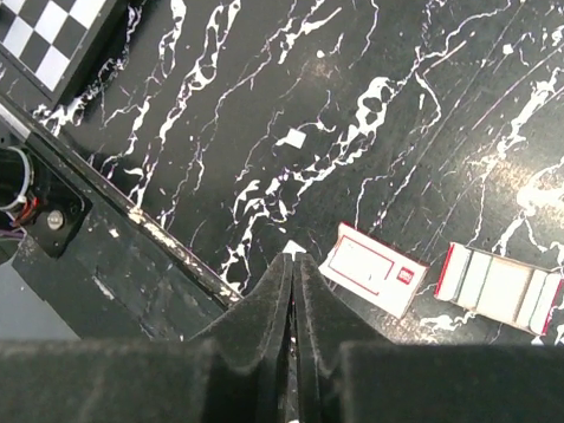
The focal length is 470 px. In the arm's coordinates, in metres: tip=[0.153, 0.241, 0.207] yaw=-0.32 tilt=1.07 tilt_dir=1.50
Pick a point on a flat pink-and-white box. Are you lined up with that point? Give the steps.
Flat pink-and-white box: at (374, 271)
Going straight down, the gripper lands at: (405, 270)
Gap right in the image ≈ -0.021 m
Gap up in the image ≈ 0.000 m
Image right, in the arm's axes = (cos(yaw), sin(yaw)) = (cos(-0.32), sin(-0.32)) = (0.949, -0.315)
Image up, in the arm's axes = (-sin(yaw), cos(yaw)) = (0.315, 0.949)
Move = gap right · image right + gap up · image up = -0.021 · (0.949, -0.315) + 0.000 · (0.315, 0.949) = (-0.020, 0.007) m
New position = tip + move = (0.153, 0.241) + (-0.020, 0.007) = (0.133, 0.248) m
Distance to move = √((-0.020)² + 0.007²) = 0.021 m
Lined up (within 0.02 m)? 0.021 ≥ 0.02, so no
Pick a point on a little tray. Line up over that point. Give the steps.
Little tray: at (500, 288)
Going straight down, the gripper lands at: (405, 270)
Gap right in the image ≈ 0.059 m
Gap up in the image ≈ -0.012 m
Image right, in the arm's axes = (cos(yaw), sin(yaw)) = (cos(-0.32), sin(-0.32)) = (0.949, -0.315)
Image up, in the arm's axes = (-sin(yaw), cos(yaw)) = (0.315, 0.949)
Move = gap right · image right + gap up · image up = 0.059 · (0.949, -0.315) + (-0.012) · (0.315, 0.949) = (0.052, -0.030) m
New position = tip + move = (0.153, 0.241) + (0.052, -0.030) = (0.205, 0.211) m
Distance to move = √(0.052² + (-0.030)²) = 0.060 m
Lined up to begin with (within 0.02 m)? 0.060 ≥ 0.02, so no
